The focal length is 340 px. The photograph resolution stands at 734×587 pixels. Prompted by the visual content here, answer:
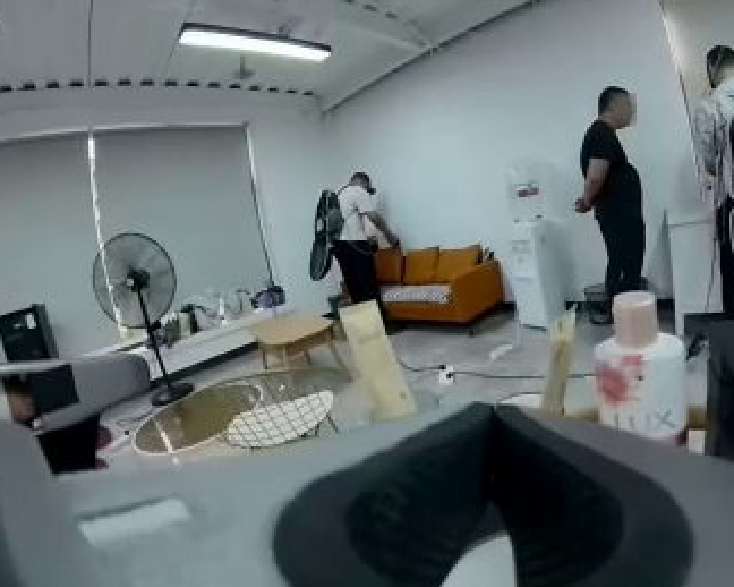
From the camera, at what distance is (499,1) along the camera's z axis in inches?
83.07

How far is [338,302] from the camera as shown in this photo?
4737 millimetres

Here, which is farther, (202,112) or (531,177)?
(202,112)

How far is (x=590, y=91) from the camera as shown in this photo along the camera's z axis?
1.95 m

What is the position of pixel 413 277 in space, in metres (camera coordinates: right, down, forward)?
(0.484, -0.164, 3.680)

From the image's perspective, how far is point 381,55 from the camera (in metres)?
3.31

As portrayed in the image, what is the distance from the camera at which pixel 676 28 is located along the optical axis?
1.31 meters

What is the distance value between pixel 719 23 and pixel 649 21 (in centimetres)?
55.4

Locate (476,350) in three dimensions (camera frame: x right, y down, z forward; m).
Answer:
(0.803, 0.448, 2.513)

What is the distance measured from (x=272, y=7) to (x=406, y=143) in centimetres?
195.6

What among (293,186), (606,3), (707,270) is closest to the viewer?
(707,270)

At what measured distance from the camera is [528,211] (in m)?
2.40

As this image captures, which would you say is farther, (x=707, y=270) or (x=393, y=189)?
(x=393, y=189)

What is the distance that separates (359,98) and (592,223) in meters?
3.22

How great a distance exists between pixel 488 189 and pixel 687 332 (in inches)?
82.99

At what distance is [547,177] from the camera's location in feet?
8.06

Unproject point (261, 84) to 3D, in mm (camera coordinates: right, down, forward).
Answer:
(-1403, -2375, 3799)

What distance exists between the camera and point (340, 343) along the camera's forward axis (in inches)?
144.47

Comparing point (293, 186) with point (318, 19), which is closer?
point (318, 19)

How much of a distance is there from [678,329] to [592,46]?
7.485ft

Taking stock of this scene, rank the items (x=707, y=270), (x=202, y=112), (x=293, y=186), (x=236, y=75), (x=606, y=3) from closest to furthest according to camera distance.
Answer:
(x=707, y=270)
(x=606, y=3)
(x=236, y=75)
(x=202, y=112)
(x=293, y=186)

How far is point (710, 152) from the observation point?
97.4 centimetres

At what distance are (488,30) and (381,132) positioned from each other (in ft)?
5.60
